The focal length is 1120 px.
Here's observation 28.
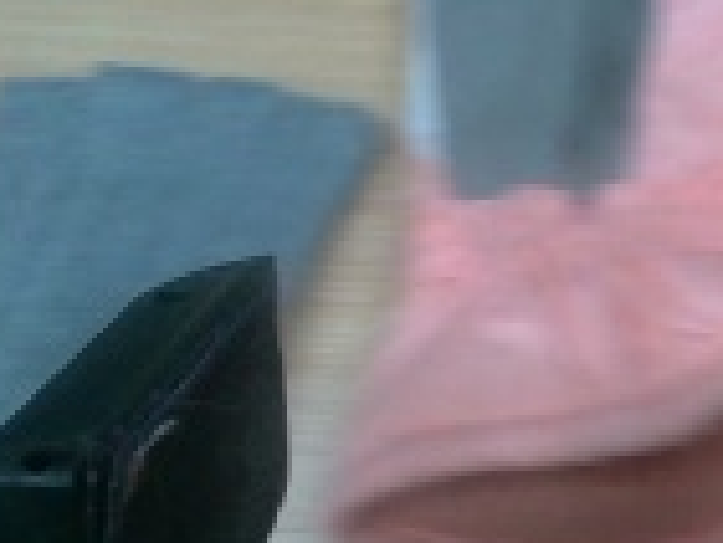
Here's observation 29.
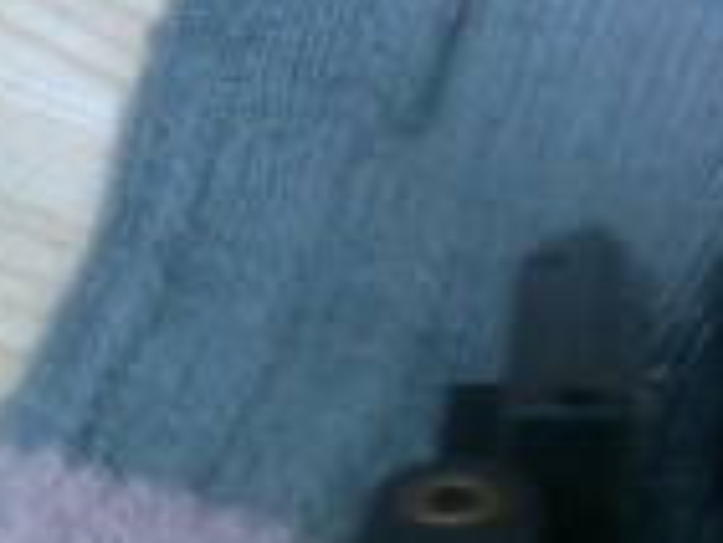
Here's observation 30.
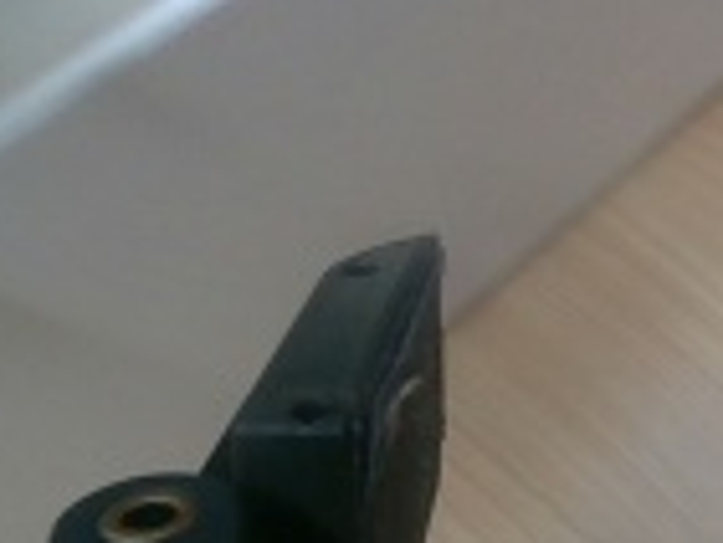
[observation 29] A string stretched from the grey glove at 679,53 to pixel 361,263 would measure 4.2 cm.
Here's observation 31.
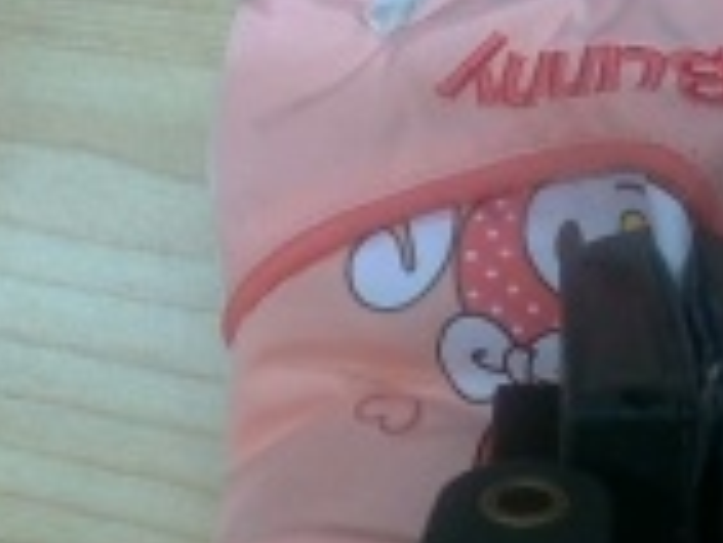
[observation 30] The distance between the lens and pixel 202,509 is 7.0 cm.
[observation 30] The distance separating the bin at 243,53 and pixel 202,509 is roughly 17.4 cm.
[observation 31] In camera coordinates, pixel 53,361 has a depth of 15.5 cm.
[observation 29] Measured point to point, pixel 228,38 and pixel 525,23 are 3.0 cm apart.
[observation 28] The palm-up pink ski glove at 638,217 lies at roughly 19.3 cm from the camera.
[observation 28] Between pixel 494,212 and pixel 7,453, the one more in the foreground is pixel 7,453.
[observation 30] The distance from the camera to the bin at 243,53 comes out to 23.3 cm.
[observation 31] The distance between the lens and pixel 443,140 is 13.0 cm.
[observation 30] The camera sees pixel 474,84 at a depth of 28.3 cm.
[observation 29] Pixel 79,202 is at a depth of 12.4 cm.
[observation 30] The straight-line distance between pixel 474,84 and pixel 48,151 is 11.0 cm.
